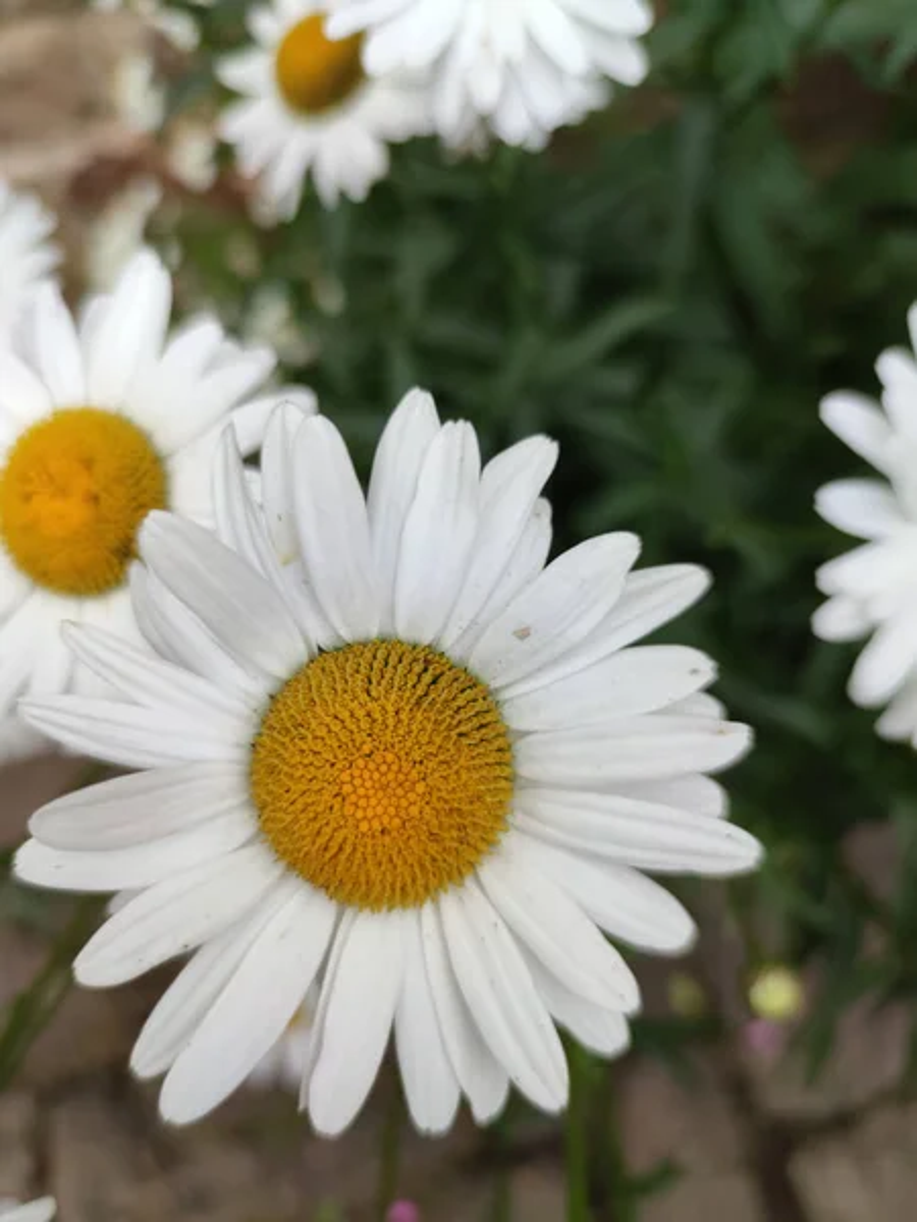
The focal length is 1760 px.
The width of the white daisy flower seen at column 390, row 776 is 7.1 centimeters.
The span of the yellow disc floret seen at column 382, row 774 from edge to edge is 2.5 centimeters.
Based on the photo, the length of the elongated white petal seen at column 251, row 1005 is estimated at 2.5 centimeters.
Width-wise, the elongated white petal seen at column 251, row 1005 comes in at 0.7 centimeters.
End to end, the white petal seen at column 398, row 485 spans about 2.2 centimeters.
